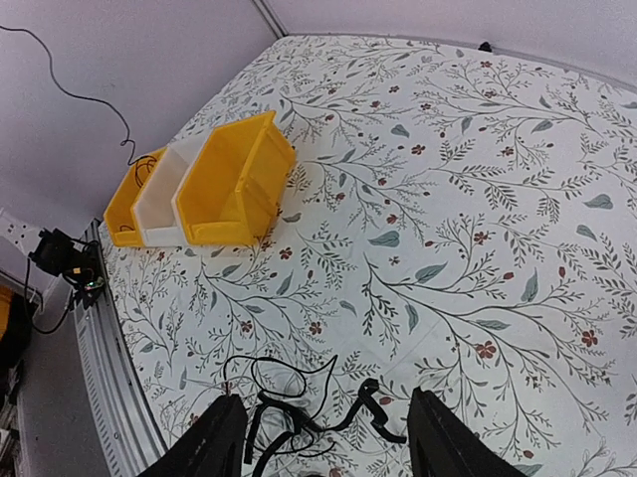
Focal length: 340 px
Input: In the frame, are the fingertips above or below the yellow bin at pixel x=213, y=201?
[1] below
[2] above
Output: 1
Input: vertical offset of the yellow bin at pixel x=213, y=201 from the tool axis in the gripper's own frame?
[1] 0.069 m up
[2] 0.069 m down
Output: 2
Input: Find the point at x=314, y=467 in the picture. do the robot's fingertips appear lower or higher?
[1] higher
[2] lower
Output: 1
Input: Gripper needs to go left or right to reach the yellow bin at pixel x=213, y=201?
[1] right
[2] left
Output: 2
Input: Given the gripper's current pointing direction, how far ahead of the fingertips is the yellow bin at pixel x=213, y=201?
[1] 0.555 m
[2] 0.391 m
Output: 2
